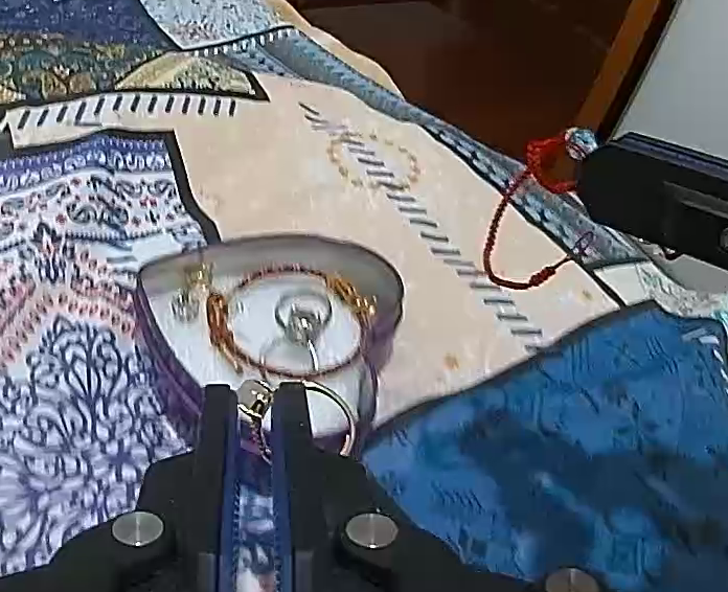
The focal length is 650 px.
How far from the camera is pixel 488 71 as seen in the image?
6.324 feet

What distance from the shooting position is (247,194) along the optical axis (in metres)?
0.313

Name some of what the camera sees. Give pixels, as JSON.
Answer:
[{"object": "ring", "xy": [328, 406]}]

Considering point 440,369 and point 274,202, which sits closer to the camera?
point 440,369

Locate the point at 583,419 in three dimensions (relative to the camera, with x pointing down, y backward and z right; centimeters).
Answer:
(5.0, -24.3, 8.8)

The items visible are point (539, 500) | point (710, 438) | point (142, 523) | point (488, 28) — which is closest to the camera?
point (142, 523)

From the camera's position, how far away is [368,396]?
0.673ft

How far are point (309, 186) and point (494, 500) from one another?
0.183 m

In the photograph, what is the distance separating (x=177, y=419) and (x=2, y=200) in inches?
5.19

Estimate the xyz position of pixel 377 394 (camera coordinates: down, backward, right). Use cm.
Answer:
(3.5, -22.7, 0.5)

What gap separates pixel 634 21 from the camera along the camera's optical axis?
1.060m

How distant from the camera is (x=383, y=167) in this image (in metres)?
0.349

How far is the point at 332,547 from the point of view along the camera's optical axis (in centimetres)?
8.1

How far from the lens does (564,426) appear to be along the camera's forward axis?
241 millimetres

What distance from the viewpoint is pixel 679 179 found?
121mm

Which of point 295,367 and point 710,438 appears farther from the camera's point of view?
point 710,438

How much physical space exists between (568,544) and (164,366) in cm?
15.6

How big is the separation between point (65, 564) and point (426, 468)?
0.169m
